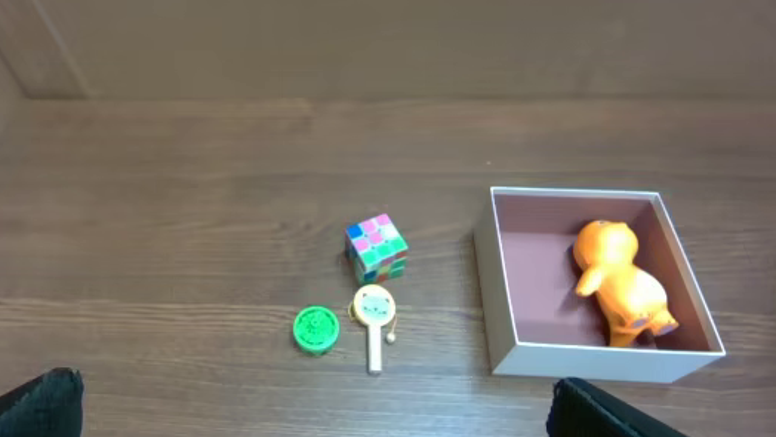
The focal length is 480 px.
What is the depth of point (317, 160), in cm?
71.0
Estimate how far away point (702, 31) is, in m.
0.668
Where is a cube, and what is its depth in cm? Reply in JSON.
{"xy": [378, 246], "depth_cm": 55.8}
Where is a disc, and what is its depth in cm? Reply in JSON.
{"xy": [316, 331], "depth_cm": 53.9}
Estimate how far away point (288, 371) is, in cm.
53.6
